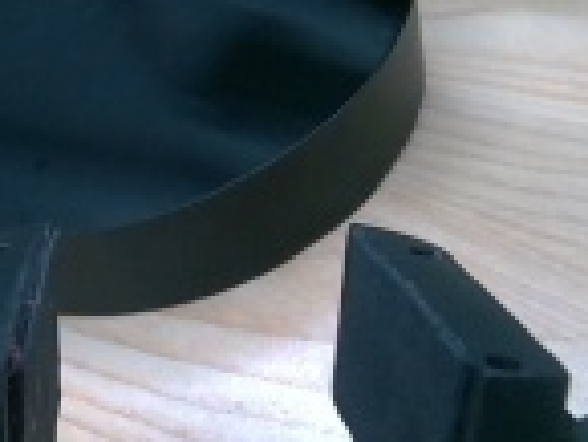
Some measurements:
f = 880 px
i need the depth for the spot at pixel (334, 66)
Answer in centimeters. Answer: Roughly 25 cm.
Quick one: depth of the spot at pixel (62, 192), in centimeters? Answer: Depth: 24 cm.
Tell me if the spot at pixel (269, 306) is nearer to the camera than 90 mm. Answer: no
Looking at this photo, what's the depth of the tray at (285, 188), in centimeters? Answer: Estimated at 19 cm.
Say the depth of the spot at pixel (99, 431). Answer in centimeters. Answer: I'd say 19 cm.
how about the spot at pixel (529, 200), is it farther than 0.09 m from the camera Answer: yes
